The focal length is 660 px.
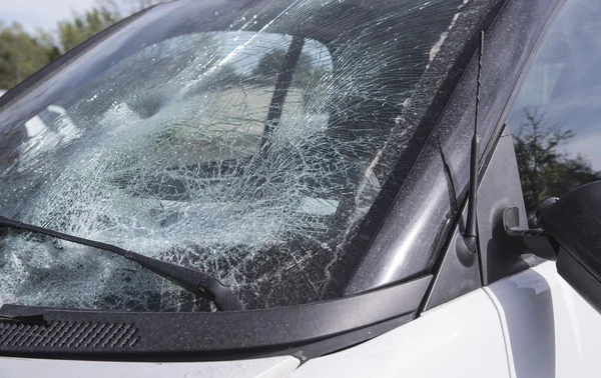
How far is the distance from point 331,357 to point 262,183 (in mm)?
451

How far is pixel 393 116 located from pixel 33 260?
0.82 m

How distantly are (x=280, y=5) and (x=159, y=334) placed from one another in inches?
42.4

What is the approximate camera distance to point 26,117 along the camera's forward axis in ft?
6.46

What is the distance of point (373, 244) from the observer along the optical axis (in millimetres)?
1202

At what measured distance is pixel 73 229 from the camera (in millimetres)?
1455

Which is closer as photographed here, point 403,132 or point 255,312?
point 255,312

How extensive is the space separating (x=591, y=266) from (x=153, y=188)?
918mm

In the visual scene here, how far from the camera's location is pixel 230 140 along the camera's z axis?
1.53 meters

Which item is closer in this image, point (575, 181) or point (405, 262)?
point (405, 262)

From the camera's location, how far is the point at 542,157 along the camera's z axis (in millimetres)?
1554

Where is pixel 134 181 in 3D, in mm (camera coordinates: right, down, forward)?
(-382, -17, 1522)

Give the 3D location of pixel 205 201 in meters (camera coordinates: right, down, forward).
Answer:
(-0.21, 0.03, 1.44)

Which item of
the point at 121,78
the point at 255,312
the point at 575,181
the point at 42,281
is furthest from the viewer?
the point at 121,78

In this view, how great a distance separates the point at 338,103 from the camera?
1501 millimetres

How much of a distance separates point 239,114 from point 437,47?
19.1 inches

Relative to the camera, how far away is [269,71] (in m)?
1.67

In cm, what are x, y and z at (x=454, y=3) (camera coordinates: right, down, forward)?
(37, -44, 157)

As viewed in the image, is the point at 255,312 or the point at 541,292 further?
the point at 541,292

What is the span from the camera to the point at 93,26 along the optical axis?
14.0m

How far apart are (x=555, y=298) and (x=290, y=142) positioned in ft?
2.14

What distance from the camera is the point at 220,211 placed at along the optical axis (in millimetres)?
1395

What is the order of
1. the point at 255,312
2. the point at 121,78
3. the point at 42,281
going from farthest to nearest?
1. the point at 121,78
2. the point at 42,281
3. the point at 255,312
